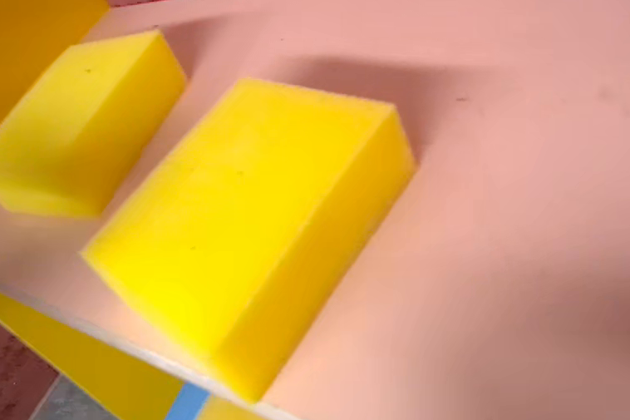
- open gripper how much for the bright yellow sponge located at [240, 230]?
- roughly 3.4 inches
- In this picture, how far from the camera is the bright yellow sponge located at [240, 230]?
- roughly 6.2 inches
